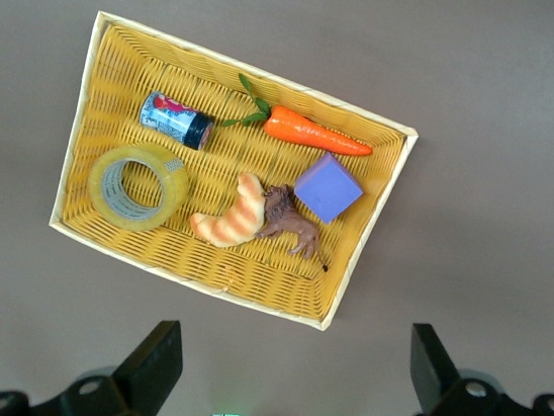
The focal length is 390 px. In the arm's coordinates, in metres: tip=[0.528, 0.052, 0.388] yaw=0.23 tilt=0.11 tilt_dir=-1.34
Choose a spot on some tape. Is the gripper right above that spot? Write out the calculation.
Tape: at (111, 200)
Spot straight below the gripper: (314, 179)
Gap right in the picture ≈ -0.266 m
Gap up in the picture ≈ -0.030 m
Picture right, in the arm's axes = (cos(yaw), sin(yaw)) = (cos(0.23), sin(0.23)) = (0.974, 0.228)
Picture up, in the arm's axes = (-sin(yaw), cos(yaw)) = (-0.228, 0.974)
Move = gap right × picture right + gap up × picture up = -0.266 × (0.974, 0.228) + (-0.030) × (-0.228, 0.974) = (-0.252, -0.090) m
Goal = tip + move = (0.528, 0.052) + (-0.252, -0.090) = (0.276, -0.038) m
Length of the move = √((-0.252)² + (-0.090)²) = 0.268 m
Lined up (within 0.02 m)? 0.268 ≥ 0.02, so no
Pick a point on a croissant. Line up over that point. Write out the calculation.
Croissant: at (241, 221)
Spot straight below the gripper: (314, 179)
Gap right in the picture ≈ -0.099 m
Gap up in the picture ≈ -0.061 m
Picture right, in the arm's axes = (cos(yaw), sin(yaw)) = (cos(0.23), sin(0.23)) = (0.974, 0.228)
Picture up, in the arm's axes = (-sin(yaw), cos(yaw)) = (-0.228, 0.974)
Move = gap right × picture right + gap up × picture up = -0.099 × (0.974, 0.228) + (-0.061) × (-0.228, 0.974) = (-0.083, -0.082) m
Goal = tip + move = (0.528, 0.052) + (-0.083, -0.082) = (0.445, -0.030) m
Length of the move = √((-0.083)² + (-0.082)²) = 0.117 m
Lined up already (within 0.02 m)? 0.117 ≥ 0.02, so no
